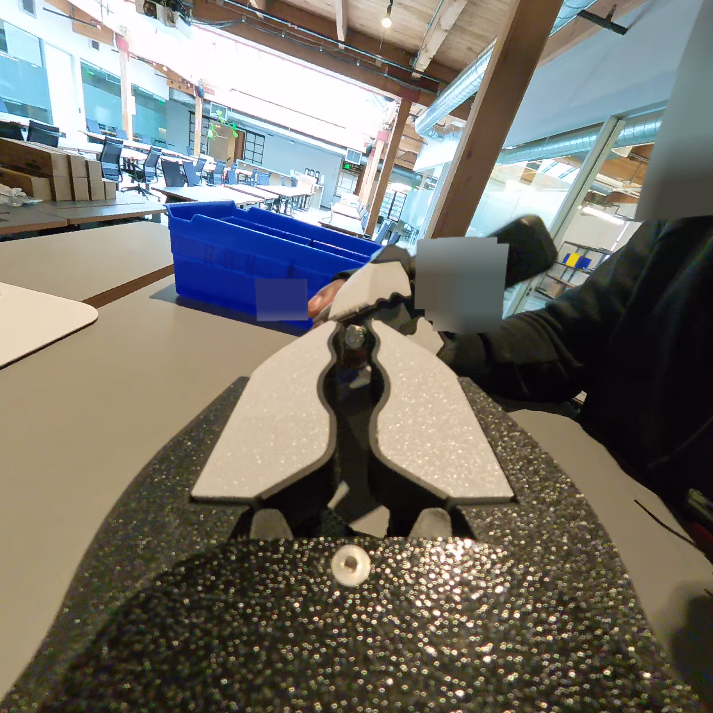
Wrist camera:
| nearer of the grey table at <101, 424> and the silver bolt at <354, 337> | the silver bolt |
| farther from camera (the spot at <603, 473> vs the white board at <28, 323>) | the spot at <603, 473> |
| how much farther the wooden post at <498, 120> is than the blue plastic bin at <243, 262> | 45.7 inches |
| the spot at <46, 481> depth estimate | 6.3 inches |
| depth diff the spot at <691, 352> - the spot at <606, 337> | -3.8 inches |
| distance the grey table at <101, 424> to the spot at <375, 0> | 233.6 inches |
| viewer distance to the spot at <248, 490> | 2.6 inches |
